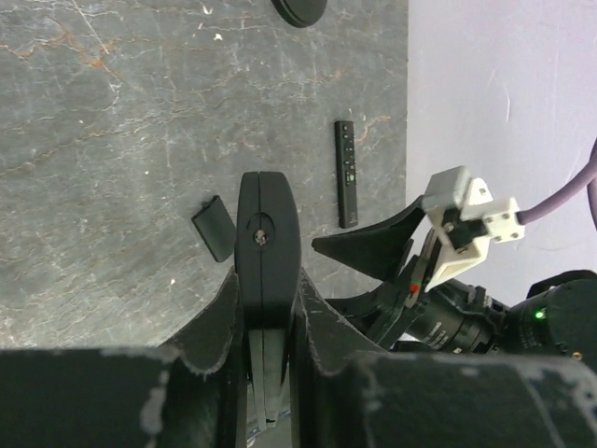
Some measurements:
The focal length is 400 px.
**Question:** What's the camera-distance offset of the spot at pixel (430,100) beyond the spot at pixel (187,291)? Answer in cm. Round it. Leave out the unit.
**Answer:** 46

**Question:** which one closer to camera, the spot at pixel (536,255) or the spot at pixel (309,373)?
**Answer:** spot at pixel (309,373)

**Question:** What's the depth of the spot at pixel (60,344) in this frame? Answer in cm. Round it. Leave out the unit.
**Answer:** 27

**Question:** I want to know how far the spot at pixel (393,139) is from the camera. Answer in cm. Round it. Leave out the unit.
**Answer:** 74

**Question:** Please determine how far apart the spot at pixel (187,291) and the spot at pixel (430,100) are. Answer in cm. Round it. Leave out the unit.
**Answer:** 67

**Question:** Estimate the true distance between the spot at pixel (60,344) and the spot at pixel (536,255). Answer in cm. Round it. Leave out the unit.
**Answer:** 76

